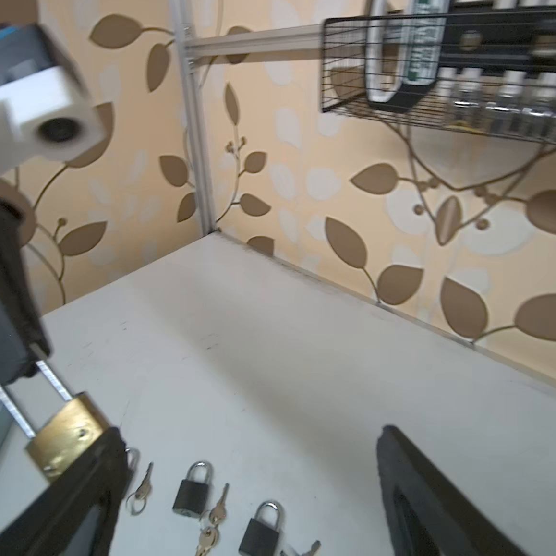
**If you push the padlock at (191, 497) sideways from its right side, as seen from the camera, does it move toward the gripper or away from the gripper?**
away from the gripper

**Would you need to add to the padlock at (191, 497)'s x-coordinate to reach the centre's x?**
yes

